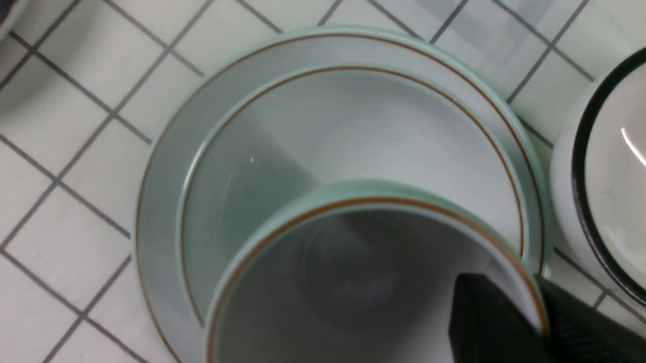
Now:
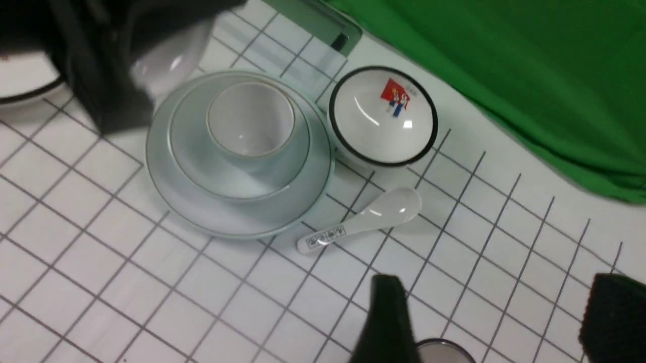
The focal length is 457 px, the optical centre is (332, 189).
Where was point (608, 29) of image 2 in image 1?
out of view
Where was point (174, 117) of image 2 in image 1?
[193, 169]
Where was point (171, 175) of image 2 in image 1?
[191, 288]
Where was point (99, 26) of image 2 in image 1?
moved
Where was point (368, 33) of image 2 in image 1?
out of view
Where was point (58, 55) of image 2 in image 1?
moved
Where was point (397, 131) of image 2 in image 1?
out of view
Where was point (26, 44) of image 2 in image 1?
moved
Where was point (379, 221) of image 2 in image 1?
out of view
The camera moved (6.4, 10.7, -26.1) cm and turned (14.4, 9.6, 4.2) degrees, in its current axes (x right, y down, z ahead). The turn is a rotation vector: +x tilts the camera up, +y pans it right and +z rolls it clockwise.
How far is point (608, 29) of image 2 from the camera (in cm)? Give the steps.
Match in image 1: out of view, so can't triangulate
Depth ≈ 41.8 cm
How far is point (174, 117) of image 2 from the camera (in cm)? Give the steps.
Match in image 1: (193, 169)
Lens distortion: small
Without the rotation = (193, 169) rotated by (-14.4, -9.6, -4.2) degrees = (102, 303)
Shift in y = 303 - 117 = 186 px
Pixels from centre = 303 - 189 = 114 px
Depth = (focal length · move down - pixels from centre · move ahead) / shift = (457 · 10.7 - 114 · (-26.1)) / 186 = (4889.9 - (-2975.4)) / 186 = 7865.3 / 186 = 42.3 cm
